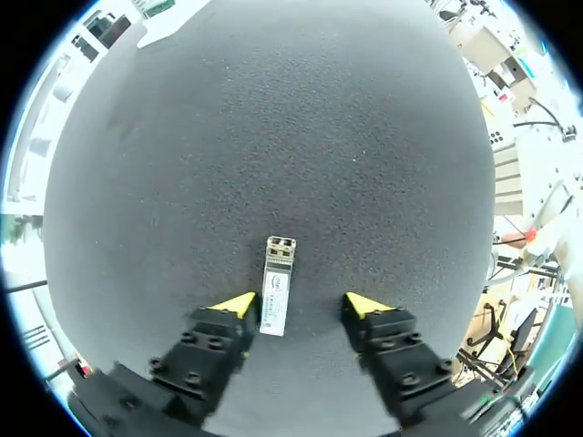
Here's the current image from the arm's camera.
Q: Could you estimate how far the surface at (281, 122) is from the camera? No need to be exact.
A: about 10 cm
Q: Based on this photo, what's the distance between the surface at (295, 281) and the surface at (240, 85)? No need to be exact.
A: about 13 cm
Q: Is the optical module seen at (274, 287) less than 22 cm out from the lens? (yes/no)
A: yes
